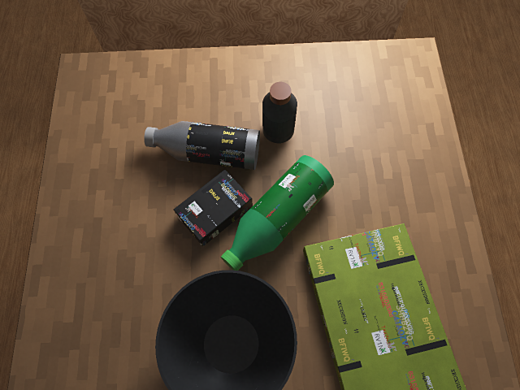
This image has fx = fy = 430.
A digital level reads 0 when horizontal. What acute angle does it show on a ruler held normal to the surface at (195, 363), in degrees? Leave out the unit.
43
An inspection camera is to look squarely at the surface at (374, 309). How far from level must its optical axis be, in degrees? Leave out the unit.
90
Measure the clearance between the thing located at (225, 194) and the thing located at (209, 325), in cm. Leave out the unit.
6.7
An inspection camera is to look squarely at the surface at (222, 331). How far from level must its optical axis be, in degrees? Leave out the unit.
90
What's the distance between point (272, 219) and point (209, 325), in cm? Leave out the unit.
16.6
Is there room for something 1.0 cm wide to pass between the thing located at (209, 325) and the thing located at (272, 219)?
yes
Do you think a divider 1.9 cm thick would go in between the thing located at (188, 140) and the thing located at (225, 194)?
no
